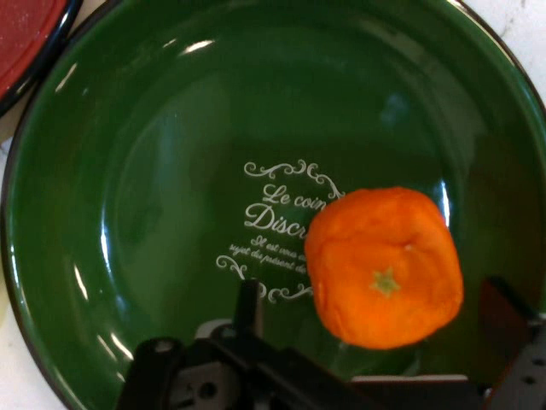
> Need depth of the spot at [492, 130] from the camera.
That's 8 inches.
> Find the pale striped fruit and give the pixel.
This image doesn't seem to have a pale striped fruit in it.
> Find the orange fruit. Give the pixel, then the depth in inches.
[384, 267], 7 inches
